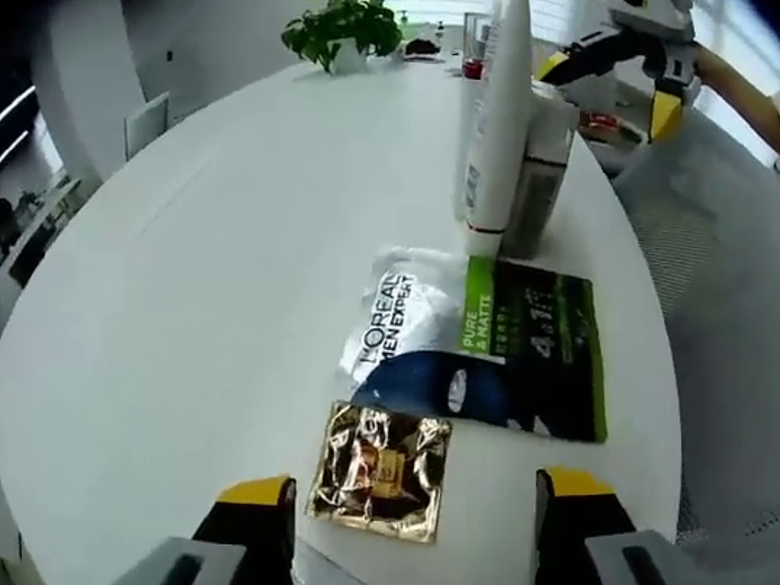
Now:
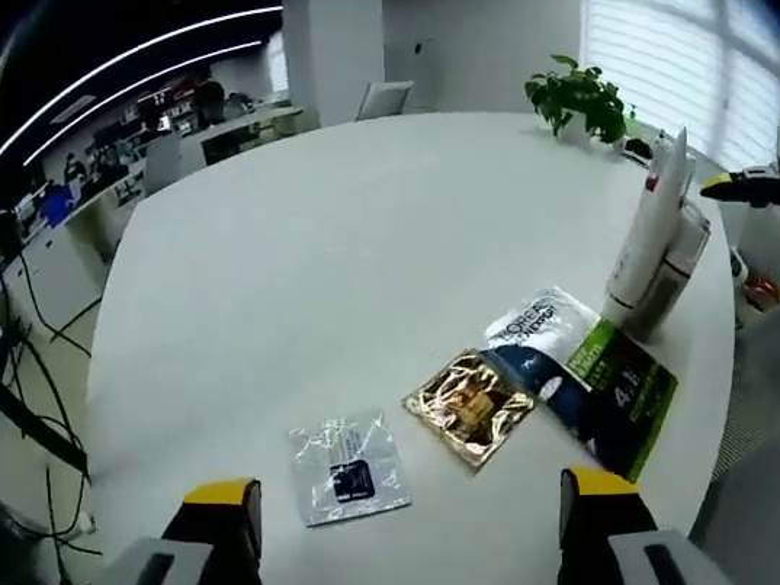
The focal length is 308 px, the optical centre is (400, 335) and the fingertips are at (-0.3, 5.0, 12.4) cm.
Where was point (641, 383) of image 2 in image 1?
[555, 312]
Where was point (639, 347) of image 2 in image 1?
[530, 267]
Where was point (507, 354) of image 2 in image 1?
[384, 381]
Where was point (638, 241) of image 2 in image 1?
[489, 149]
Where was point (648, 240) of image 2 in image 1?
[503, 143]
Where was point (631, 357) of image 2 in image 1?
[528, 287]
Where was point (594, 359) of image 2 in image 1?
[489, 317]
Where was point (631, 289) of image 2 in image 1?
[496, 210]
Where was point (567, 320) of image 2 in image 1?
[430, 285]
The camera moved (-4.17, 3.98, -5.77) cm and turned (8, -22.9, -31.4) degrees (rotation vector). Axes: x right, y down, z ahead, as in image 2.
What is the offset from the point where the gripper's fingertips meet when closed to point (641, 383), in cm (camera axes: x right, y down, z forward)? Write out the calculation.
In image 1: (555, 312)
Lens distortion: significant, but it mostly cancels in the depth
Without the rotation = (555, 312) rotated by (-8, 22.9, 31.4) degrees = (730, 513)
Parallax in y = 513 - 383 = 130 px
Pixels from centre = 513 - 335 = 178 px
Depth = (focal length * move down - pixels from centre * move ahead) / parallax = (308 * 3.98 - 178 * (-5.77)) / 130 = (1225.84 - (-1027.06)) / 130 = 2252.9 / 130 = 17.3 cm
Right of the camera ~ 17.7 cm
Down from the camera ~ 3.6 cm
From the fingertips = (right, down, depth) - fingertips = (17.7, 3.6, 17.3) - (-0.3, 5.0, 12.4) = (18.0, -1.4, 4.9) cm
Would the fingertips close on that exact spot? no
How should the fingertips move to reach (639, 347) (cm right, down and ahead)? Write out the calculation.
In image 1: (530, 267)
Lens distortion: significant, but it mostly cancels in the depth
Without the rotation = (530, 267) rotated by (-8, 22.9, 31.4) degrees = (720, 438)
Parallax in y = 438 - 347 = 91 px
Pixels from centre = 438 - 335 = 103 px
Depth = (focal length * move down - pixels from centre * move ahead) / parallax = (308 * 3.98 - 103 * (-5.77)) / 91 = (1225.84 - (-594.31)) / 91 = 1820.15 / 91 = 20.0 cm
Right of the camera ~ 20.0 cm
Down from the camera ~ 1.0 cm
From the fingertips = (right, down, depth) - fingertips = (20.0, 1.0, 20.0) - (-0.3, 5.0, 12.4) = (20.3, -4.0, 7.6) cm
Would the fingertips close on that exact spot? no
